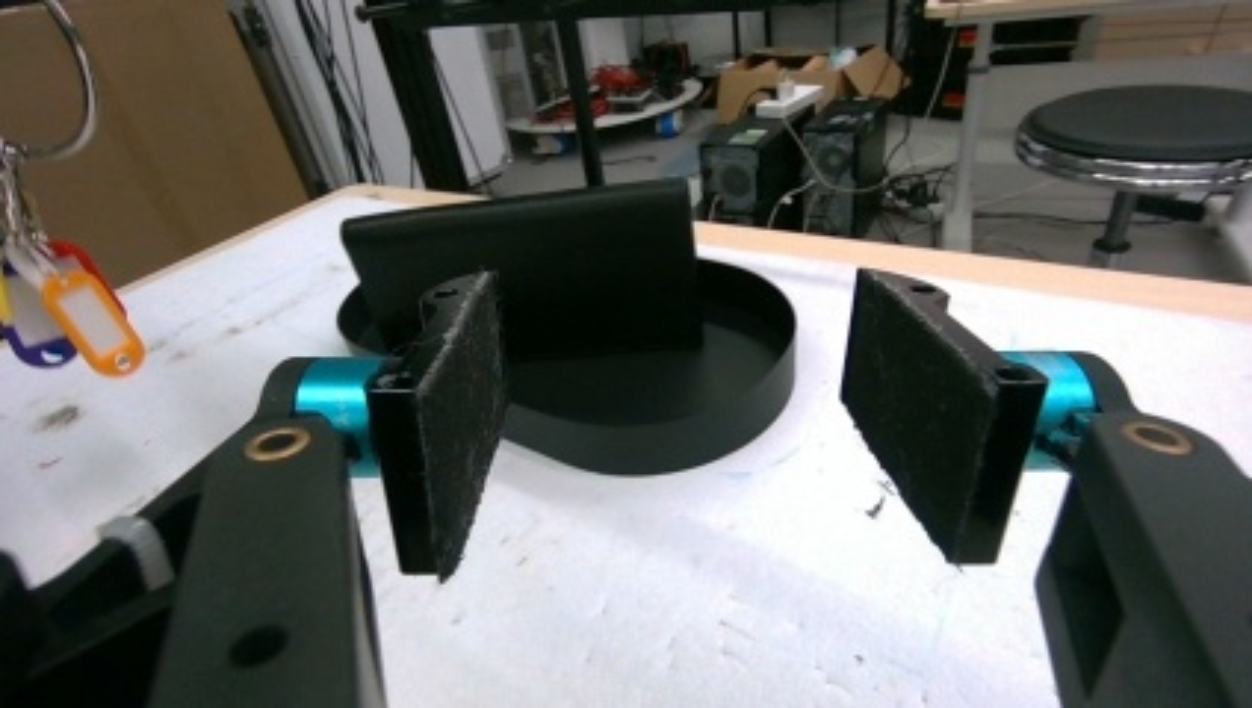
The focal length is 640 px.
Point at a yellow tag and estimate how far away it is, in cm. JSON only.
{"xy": [84, 311], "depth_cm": 25.1}
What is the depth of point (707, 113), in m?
3.199
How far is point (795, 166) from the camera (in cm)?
169.1
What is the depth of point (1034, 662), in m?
0.197
